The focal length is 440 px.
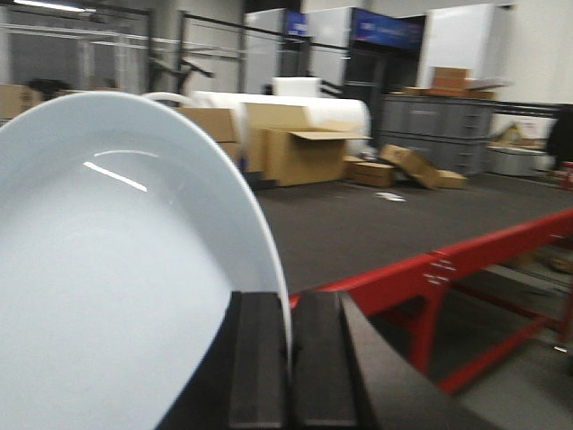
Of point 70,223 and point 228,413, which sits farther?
point 70,223

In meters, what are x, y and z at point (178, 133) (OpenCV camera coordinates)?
(-0.040, -0.030, 0.166)

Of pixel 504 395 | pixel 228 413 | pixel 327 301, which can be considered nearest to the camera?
pixel 228 413

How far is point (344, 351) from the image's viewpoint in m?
0.096

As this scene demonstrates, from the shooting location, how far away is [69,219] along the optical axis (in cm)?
18.6

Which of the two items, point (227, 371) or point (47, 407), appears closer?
point (227, 371)

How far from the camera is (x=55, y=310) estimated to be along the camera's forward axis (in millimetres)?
180

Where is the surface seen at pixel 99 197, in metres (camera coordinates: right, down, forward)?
(-0.077, -0.007, 0.186)

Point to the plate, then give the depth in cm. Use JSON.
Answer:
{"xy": [114, 269], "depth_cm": 17.8}

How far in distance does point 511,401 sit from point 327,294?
8.701 ft

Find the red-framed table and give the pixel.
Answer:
[466, 246]

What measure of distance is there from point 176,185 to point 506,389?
106.73 inches

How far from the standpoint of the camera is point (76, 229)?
0.185m

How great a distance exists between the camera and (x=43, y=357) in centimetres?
17.6

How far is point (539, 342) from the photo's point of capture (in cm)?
290.9

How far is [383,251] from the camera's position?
1076 millimetres

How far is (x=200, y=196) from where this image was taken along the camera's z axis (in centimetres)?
17.0

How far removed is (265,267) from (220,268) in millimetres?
26

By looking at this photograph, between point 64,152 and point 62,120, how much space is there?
0.045 feet
